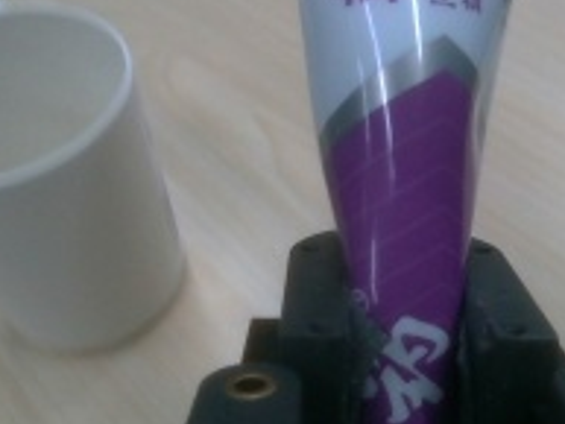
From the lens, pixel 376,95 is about 0.079 meters away.
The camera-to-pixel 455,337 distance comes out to 0.079 meters.
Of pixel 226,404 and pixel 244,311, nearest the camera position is pixel 226,404.
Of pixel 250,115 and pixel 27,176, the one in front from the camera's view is pixel 27,176.
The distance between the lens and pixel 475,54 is 0.080 meters.
